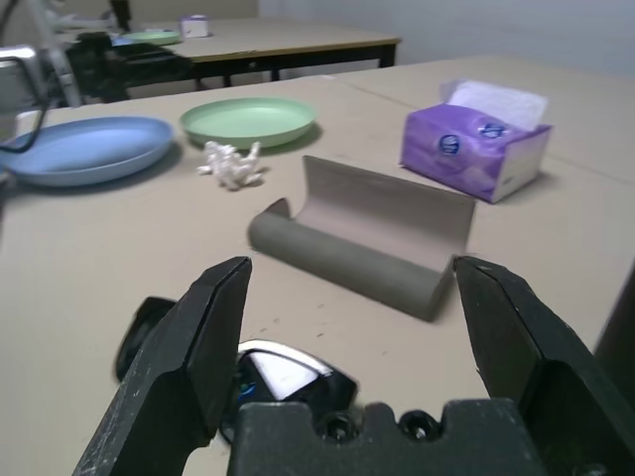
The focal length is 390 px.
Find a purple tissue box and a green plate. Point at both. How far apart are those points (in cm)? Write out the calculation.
Purple tissue box: at (457, 146), depth ≈ 37.9 cm
Green plate: at (270, 121), depth ≈ 57.0 cm
Difference in the image plane ≈ 21.8 cm
Depth difference = 57.0 - 37.9 = 19.1 cm
Straight-line distance = √(difference in the image plane² + depth difference²) = √(21.8² + 19.1²) = 29.0 cm
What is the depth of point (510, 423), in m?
0.056
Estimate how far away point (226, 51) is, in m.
1.137
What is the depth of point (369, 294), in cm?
26.4
